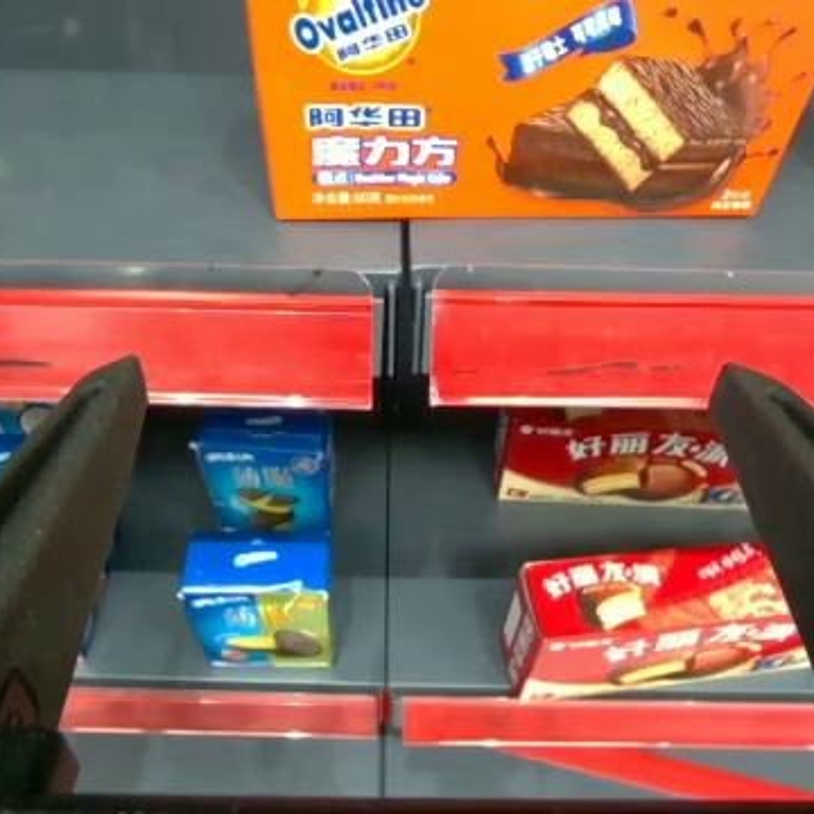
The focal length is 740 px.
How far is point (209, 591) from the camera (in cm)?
46.0
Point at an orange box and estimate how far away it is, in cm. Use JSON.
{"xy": [457, 109], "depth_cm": 23.4}
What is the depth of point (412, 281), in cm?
24.8
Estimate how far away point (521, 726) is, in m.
0.535
